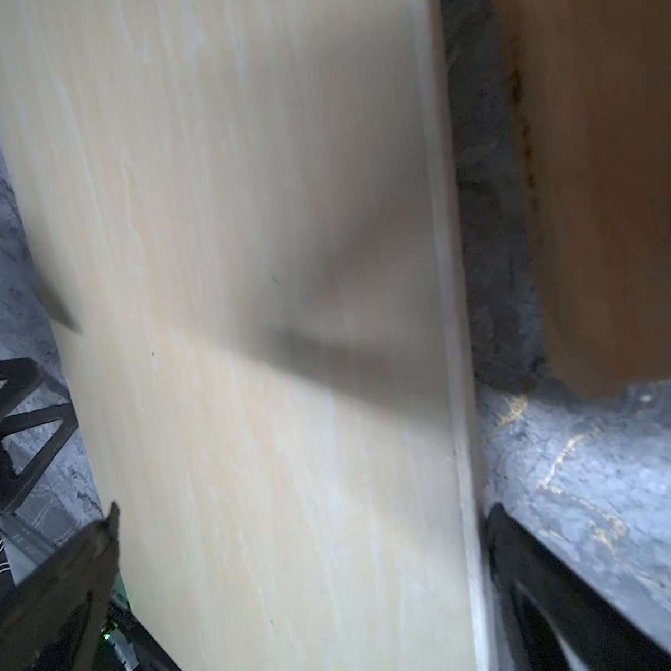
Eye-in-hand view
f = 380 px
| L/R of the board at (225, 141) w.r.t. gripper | left |
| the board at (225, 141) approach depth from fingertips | 6.8 cm |
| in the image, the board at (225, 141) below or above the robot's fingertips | above |
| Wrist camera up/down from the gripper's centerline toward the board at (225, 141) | up |
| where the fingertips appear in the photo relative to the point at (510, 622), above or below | above |
